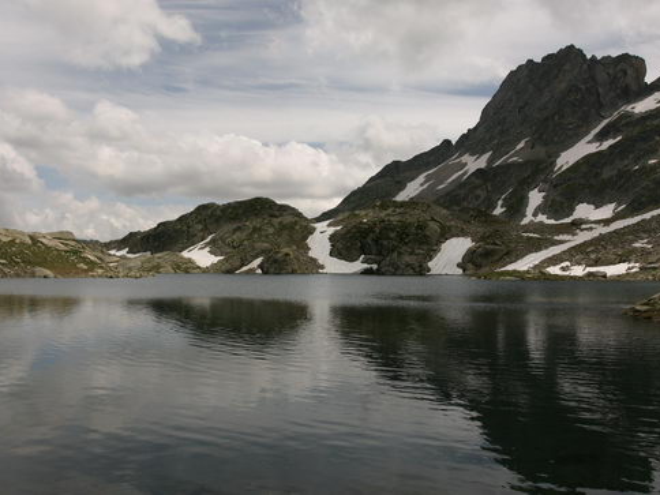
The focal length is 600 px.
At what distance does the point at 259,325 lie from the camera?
69540mm

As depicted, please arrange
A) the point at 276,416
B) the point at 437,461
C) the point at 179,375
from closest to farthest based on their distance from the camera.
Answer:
the point at 437,461 < the point at 276,416 < the point at 179,375

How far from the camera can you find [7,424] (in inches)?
1032

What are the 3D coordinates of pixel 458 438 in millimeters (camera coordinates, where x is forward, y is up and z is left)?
(26644, -8316, -5550)

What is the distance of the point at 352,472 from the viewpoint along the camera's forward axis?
21851mm

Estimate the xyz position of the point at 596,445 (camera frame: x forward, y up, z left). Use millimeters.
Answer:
(26255, -8323, -11130)

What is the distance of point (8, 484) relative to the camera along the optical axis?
62.8 ft

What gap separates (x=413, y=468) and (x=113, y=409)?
15.8m

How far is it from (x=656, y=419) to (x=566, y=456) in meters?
8.86

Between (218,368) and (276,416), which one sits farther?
(218,368)

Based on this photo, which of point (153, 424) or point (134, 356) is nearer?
point (153, 424)

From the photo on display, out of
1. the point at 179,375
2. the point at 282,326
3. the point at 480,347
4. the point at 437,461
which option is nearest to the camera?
the point at 437,461

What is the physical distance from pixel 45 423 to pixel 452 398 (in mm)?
21285

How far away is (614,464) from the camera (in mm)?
23920

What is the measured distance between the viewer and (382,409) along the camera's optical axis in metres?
31.5

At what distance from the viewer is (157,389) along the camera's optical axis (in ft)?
114

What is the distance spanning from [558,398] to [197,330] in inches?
1541

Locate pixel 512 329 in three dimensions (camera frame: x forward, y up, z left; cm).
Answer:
(6754, -899, -1976)

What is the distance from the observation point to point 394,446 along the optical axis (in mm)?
25119

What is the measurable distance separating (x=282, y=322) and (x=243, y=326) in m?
6.63

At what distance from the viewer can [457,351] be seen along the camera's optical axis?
51.7 meters

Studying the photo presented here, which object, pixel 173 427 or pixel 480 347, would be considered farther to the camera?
pixel 480 347

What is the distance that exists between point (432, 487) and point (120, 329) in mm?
49136
